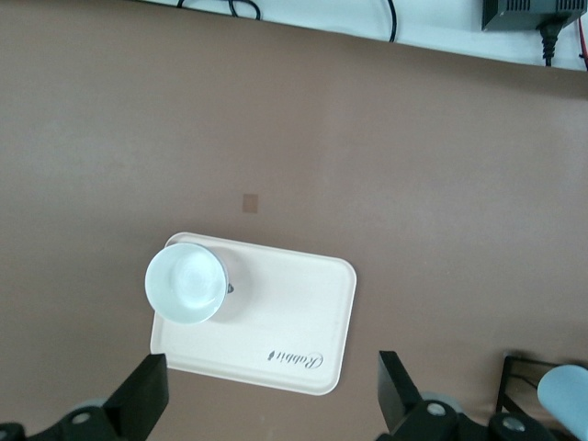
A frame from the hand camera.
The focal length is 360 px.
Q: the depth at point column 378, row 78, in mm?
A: About 550 mm.
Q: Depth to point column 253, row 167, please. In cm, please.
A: About 56.4 cm.
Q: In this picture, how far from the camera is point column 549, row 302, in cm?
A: About 55.2 cm.
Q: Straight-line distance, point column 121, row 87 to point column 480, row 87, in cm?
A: About 56.5 cm.
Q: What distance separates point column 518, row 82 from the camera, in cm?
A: About 54.2 cm.
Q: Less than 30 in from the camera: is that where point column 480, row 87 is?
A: Yes.
